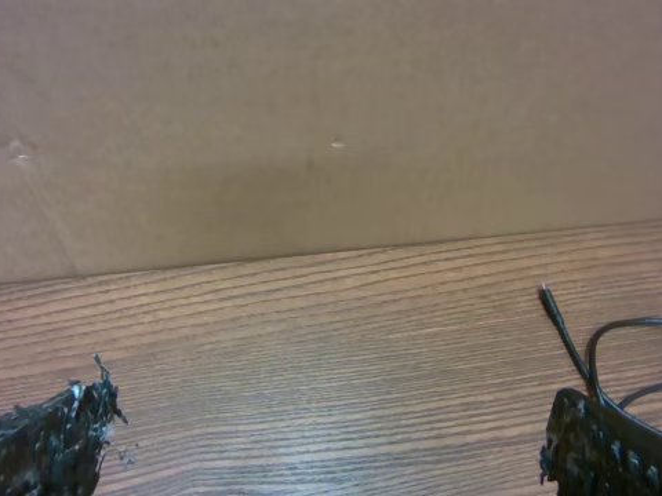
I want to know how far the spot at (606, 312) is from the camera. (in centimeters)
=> Somewhere near 36.3 centimeters.
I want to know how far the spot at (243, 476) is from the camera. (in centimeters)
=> Somewhere near 27.2 centimeters.
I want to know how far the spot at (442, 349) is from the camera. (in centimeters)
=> Somewhere near 33.3 centimeters.
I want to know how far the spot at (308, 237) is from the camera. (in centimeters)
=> Somewhere near 36.8 centimeters.
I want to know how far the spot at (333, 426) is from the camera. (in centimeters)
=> Somewhere near 29.3 centimeters.
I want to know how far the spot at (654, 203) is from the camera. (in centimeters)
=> Somewhere near 41.9 centimeters.
